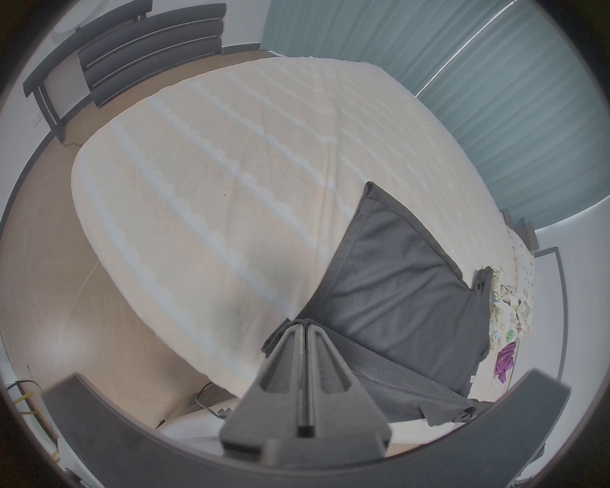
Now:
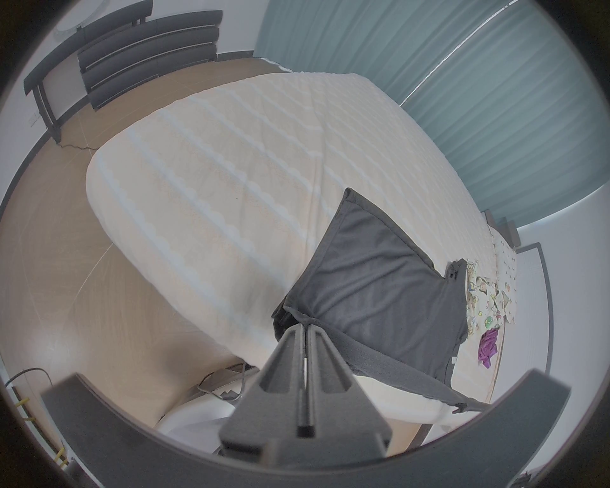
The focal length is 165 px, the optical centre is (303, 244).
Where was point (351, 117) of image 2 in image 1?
[368, 103]
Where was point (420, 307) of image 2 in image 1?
[447, 327]
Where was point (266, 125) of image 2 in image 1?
[268, 107]
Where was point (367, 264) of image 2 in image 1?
[393, 281]
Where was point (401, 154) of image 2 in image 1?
[423, 146]
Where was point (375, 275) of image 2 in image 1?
[401, 294]
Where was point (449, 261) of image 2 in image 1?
[476, 270]
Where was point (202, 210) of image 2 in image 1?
[180, 211]
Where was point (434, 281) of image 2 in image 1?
[462, 294]
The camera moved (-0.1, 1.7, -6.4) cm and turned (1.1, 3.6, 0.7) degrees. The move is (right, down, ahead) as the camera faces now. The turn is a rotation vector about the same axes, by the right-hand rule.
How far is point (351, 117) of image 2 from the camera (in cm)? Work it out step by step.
Match in image 1: (368, 103)
Lens distortion: too large to triangulate
Depth by eye ≈ 44.2 cm
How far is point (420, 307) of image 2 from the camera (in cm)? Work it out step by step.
Match in image 1: (447, 327)
Lens distortion: too large to triangulate
Depth by eye ≈ 30.5 cm
